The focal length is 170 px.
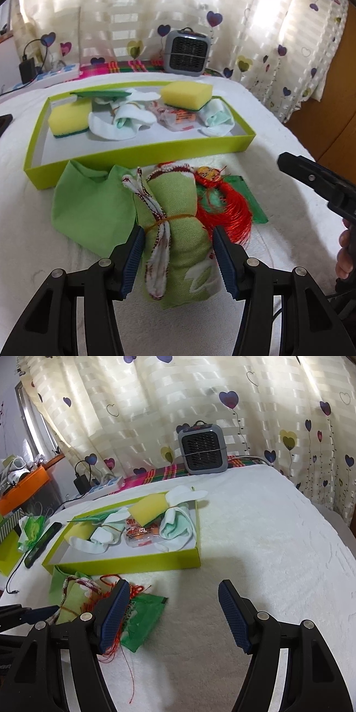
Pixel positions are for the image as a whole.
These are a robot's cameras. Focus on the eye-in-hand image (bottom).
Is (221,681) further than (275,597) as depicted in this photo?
No

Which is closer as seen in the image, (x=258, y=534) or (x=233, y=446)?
(x=258, y=534)

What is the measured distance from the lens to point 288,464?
19.20 inches

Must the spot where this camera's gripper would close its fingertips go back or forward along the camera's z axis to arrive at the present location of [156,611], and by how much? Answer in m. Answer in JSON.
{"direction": "forward", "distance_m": 0.033}

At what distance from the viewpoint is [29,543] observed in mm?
371

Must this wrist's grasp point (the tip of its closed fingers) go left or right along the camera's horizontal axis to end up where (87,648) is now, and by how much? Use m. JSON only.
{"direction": "left", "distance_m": 0.034}

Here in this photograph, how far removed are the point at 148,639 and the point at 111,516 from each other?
0.688 feet

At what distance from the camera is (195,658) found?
0.119 metres

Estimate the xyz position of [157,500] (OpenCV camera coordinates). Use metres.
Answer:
(-0.028, -0.046, 0.225)

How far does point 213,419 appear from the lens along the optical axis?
0.441 metres

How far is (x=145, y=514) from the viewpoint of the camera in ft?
0.738

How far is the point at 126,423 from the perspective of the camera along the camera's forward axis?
45.1 cm

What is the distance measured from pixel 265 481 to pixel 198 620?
12.13 inches

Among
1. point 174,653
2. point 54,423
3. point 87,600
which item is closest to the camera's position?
point 174,653

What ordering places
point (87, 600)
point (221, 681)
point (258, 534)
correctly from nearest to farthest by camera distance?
point (221, 681) → point (87, 600) → point (258, 534)

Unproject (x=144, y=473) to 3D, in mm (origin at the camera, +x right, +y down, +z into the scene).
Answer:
(-120, -224, 579)

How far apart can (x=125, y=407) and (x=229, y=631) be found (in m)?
0.625

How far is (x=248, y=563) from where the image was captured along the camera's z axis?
185mm

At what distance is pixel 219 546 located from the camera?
21.7 cm

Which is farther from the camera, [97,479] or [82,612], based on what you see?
[97,479]

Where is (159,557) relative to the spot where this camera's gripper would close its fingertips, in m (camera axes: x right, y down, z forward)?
(-0.018, -0.014, 0.059)

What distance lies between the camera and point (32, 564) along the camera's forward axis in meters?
0.310

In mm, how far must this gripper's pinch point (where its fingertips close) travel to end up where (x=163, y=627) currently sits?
59

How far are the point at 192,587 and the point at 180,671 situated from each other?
0.093 meters

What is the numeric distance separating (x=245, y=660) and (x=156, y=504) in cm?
20.9

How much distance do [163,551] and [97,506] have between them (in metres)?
0.305

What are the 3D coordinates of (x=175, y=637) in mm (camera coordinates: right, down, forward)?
(-2, 99, 140)
